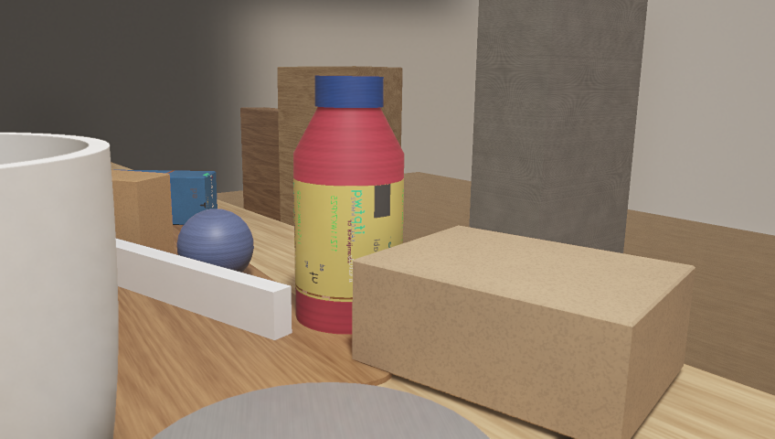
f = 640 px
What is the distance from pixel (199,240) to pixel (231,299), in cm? 5.4
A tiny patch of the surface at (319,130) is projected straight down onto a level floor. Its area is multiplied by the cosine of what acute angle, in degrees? 61
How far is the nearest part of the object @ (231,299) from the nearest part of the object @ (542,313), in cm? 3.9
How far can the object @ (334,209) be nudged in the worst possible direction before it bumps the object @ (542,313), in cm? 1.0
